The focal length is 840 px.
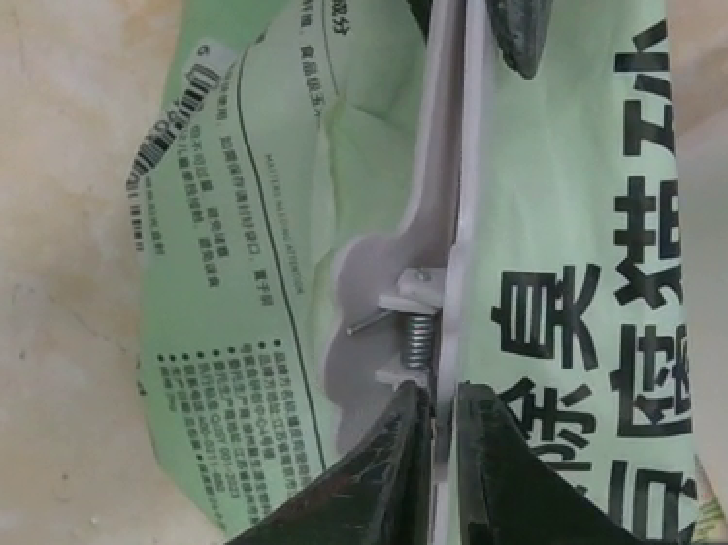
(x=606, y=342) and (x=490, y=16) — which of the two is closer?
(x=490, y=16)

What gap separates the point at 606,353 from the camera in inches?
6.80

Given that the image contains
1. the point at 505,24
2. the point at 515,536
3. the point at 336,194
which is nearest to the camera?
the point at 515,536

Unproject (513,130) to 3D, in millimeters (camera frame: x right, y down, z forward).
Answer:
(30, -28, 164)

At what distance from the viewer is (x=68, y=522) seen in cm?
28.2

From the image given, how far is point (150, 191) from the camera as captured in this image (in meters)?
0.228

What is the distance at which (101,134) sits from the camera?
0.288 meters

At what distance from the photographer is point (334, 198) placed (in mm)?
193

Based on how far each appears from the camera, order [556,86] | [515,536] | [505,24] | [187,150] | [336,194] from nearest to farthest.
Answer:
[515,536]
[505,24]
[556,86]
[336,194]
[187,150]

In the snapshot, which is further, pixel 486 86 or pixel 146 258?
pixel 146 258

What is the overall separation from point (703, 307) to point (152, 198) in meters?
0.192

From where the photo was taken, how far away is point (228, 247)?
22.3cm

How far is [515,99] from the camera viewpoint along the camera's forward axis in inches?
6.37

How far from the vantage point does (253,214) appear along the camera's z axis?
21.9cm

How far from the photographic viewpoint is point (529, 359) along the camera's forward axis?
17.5 cm

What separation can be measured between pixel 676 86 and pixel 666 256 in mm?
231

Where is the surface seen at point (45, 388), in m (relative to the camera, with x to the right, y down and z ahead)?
(-0.100, 0.037, 0.281)

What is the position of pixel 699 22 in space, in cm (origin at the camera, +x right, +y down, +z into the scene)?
(15.6, -11.6, 37.4)

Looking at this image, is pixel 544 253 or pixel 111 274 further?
pixel 111 274

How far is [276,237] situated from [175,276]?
0.031 metres

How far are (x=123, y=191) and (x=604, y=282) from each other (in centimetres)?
17.8

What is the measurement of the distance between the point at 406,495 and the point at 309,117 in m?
0.118

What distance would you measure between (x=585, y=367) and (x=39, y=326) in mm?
183
